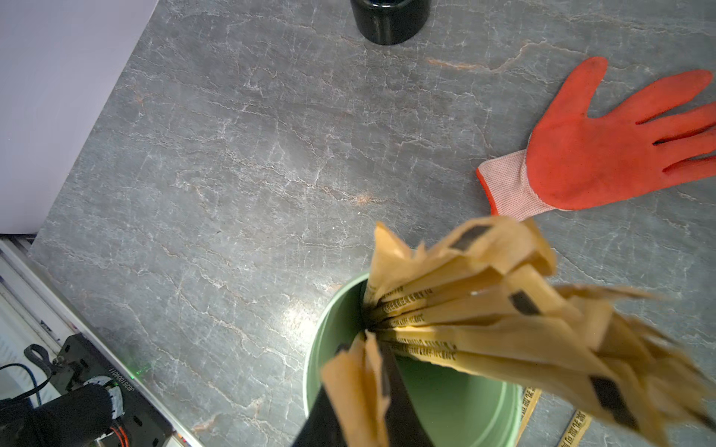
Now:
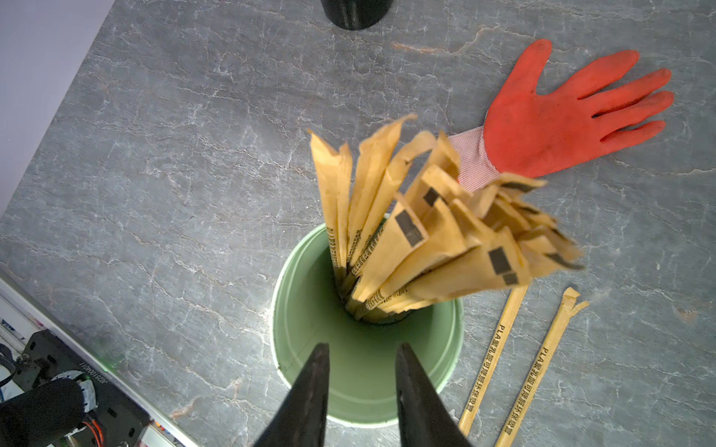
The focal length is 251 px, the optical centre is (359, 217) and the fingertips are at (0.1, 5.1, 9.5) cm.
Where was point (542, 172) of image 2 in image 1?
[593, 203]
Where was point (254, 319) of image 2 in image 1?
[276, 340]
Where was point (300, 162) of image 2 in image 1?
[328, 181]
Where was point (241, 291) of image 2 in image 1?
[264, 310]
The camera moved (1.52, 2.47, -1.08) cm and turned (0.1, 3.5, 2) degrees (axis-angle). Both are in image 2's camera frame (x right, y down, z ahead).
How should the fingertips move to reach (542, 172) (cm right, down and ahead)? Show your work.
Same point in image 1: (593, 203)
Lens distortion: small, but non-square pixels can throw off triangulation
Depth by eye: about 26.1 cm
Right of the camera: about 19.0 cm
Down from the camera: about -4.4 cm
Offset = (right, down, depth) - fingertips = (19.0, -4.4, 26.1) - (0.1, 5.1, 9.5) = (18.9, -9.5, 16.6) cm
Would closing now pinch that exact spot? no
